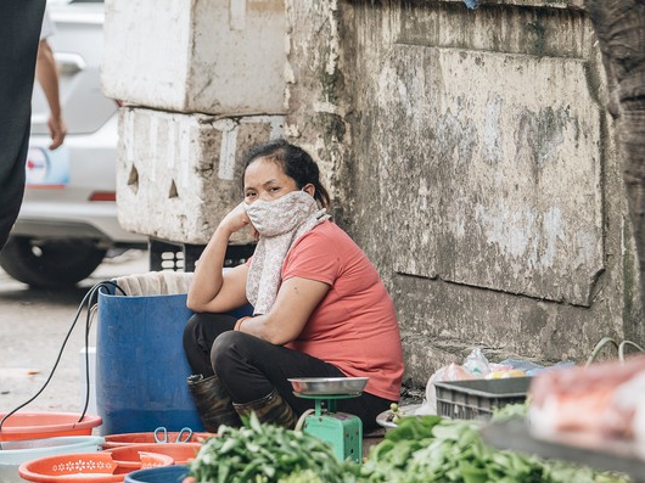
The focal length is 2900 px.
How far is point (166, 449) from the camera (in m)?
9.628
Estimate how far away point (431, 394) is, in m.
9.302
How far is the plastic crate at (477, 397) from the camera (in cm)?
783.7
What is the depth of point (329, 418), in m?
8.837
